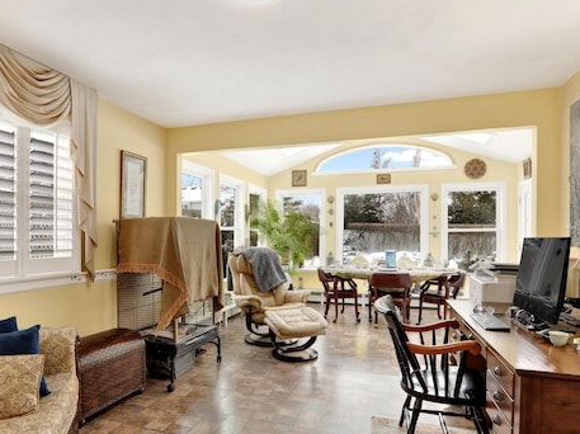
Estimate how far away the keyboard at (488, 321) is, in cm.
237.8
